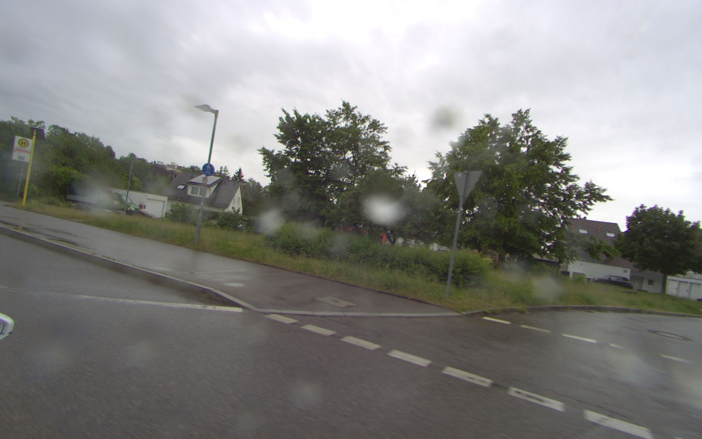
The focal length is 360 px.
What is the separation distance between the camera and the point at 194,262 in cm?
848

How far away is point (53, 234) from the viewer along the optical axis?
953 cm

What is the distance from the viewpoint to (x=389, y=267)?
9.77 m

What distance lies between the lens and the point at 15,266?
6.17m

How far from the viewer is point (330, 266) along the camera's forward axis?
9894 mm

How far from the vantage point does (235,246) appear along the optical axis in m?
11.3

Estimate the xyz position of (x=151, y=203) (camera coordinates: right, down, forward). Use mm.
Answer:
(-23013, -2779, 41309)

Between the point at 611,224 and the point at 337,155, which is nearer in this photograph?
the point at 337,155

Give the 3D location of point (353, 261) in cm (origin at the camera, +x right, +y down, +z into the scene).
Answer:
(3, 91, 1080)

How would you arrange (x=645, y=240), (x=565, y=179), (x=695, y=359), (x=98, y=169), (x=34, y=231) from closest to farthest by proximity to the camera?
(x=695, y=359)
(x=34, y=231)
(x=565, y=179)
(x=645, y=240)
(x=98, y=169)

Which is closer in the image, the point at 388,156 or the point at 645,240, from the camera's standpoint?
the point at 388,156

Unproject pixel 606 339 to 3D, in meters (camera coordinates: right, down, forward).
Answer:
(4.57, 1.91, 6.50)

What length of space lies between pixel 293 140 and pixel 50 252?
14026mm

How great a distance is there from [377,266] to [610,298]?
851 centimetres

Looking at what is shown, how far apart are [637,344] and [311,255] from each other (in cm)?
749

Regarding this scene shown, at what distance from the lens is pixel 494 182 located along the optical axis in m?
19.1

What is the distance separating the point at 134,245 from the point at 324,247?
531 cm

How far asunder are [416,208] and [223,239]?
21.8ft

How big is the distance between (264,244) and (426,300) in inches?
227

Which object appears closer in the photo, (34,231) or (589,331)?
(589,331)

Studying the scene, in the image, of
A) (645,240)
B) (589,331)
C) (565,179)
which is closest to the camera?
(589,331)

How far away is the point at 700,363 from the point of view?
561 centimetres

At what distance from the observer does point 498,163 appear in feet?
61.2
